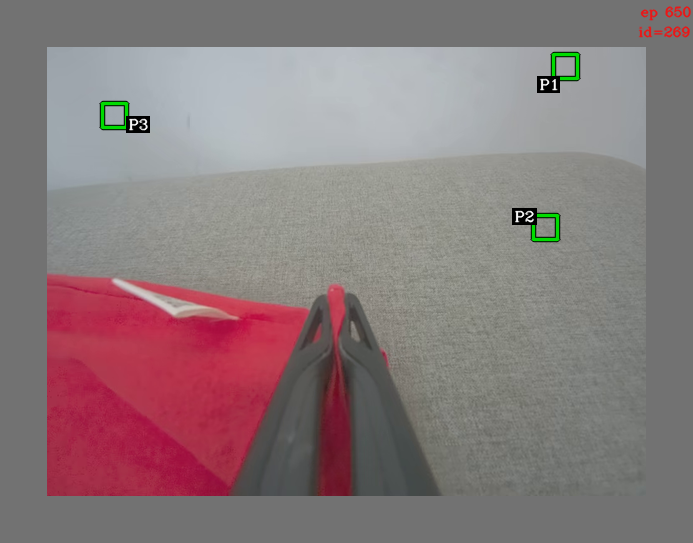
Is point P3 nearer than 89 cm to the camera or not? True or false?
true
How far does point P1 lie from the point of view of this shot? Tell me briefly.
Roughly 35.0 cm.
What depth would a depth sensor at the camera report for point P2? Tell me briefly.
Around 19.3 cm.
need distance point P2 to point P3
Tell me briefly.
~48.1 cm
